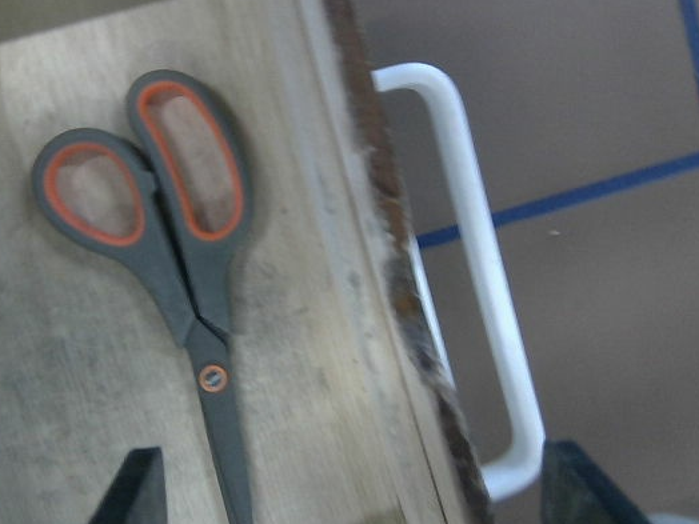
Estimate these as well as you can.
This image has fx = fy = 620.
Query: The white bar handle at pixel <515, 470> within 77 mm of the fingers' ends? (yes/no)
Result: No.
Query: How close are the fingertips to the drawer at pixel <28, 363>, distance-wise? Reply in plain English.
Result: 143 mm in a straight line.
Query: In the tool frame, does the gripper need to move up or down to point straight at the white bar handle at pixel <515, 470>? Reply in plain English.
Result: Move down.
